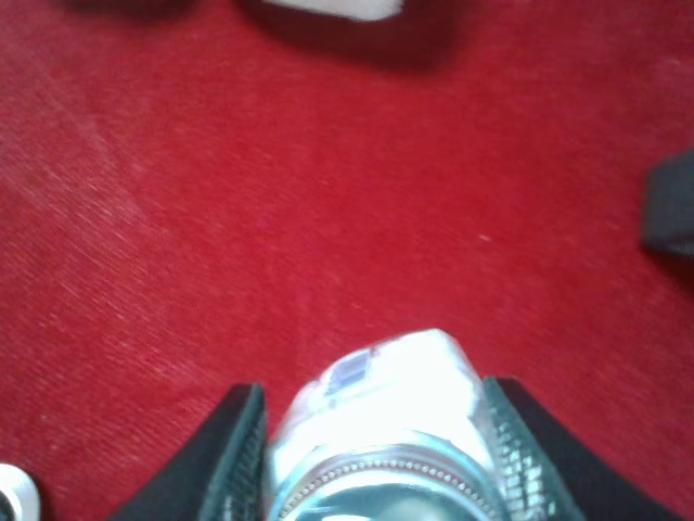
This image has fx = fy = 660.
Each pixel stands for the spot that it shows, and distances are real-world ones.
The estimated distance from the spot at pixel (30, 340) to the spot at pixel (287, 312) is 10.3 centimetres.
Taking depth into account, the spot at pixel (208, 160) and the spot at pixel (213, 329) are 7.0 centimetres apart.
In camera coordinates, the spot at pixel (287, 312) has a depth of 27.0 centimetres.
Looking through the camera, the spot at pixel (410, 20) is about 28.4 centimetres away.
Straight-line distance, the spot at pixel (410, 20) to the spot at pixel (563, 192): 9.8 centimetres.
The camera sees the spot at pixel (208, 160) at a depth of 27.5 centimetres.
